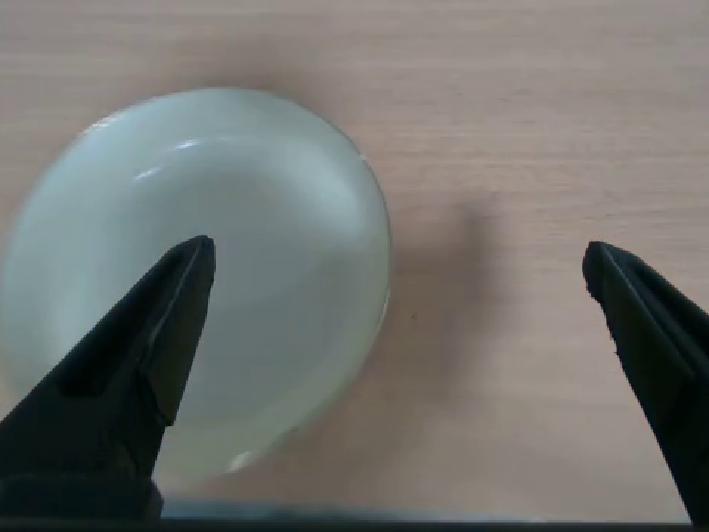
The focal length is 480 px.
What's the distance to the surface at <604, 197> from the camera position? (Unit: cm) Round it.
18

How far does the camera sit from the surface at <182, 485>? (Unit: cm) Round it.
15

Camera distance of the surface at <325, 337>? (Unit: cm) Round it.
17

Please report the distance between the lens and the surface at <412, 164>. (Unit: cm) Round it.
19

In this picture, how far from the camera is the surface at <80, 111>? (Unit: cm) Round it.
21

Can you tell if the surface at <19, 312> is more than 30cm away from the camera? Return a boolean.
false

